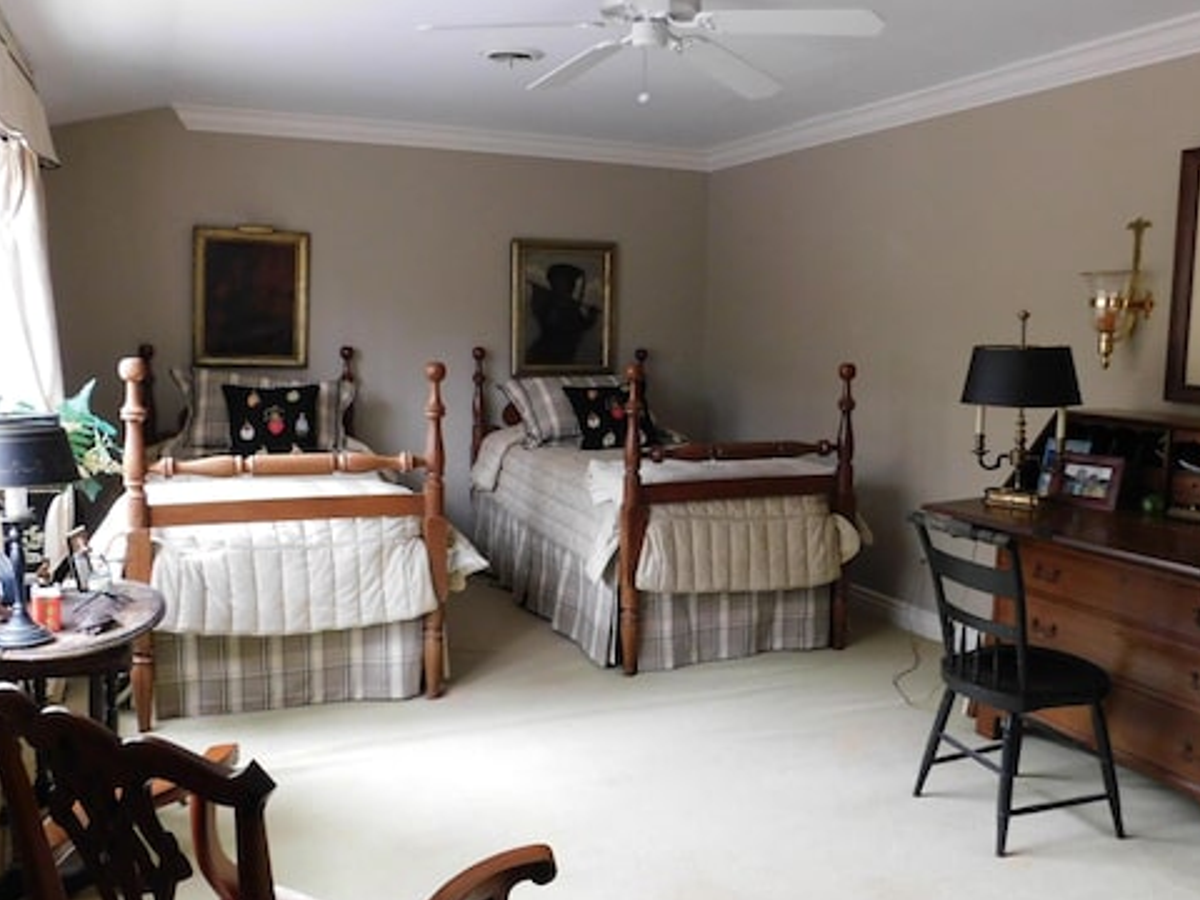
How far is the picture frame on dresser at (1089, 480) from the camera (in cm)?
348.0
